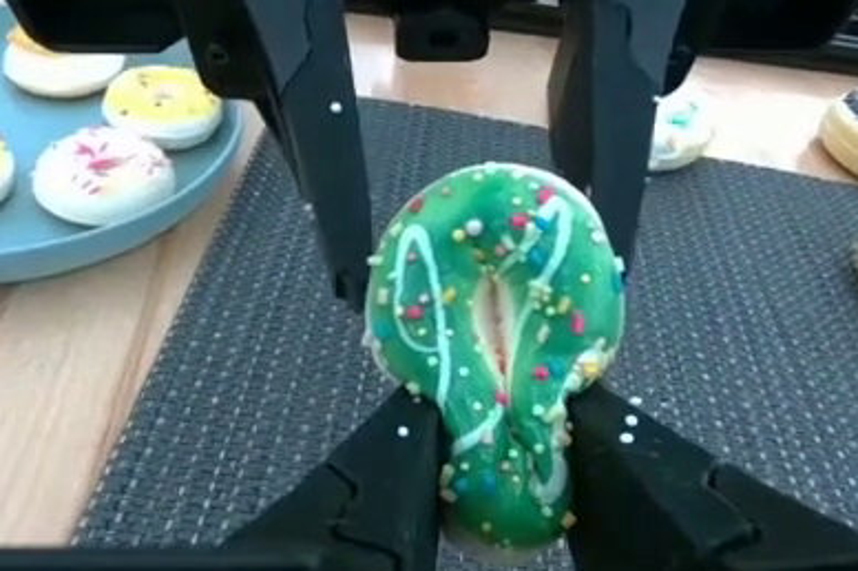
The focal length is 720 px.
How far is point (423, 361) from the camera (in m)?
0.093
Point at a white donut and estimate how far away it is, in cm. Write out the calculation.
Pixel: (102, 175)
Edges: (40, 203), (161, 148)
Size in pixels = √((161 - 40)² + (203 - 148)²) = 133 px
Real size ≈ 4.7 cm
Depth = focal length · real size / size in pixels = 720 · 4.7 / 133 = 25.4 cm
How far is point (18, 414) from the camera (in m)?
0.204
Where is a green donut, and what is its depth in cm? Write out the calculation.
Pixel: (496, 306)
Edges: (443, 502), (527, 169)
Size in pixels = √((527 - 443)² + (502 - 169)²) = 343 px
Real size ≈ 4.5 cm
Depth = focal length · real size / size in pixels = 720 · 4.5 / 343 = 9.4 cm
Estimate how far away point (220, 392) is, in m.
0.220
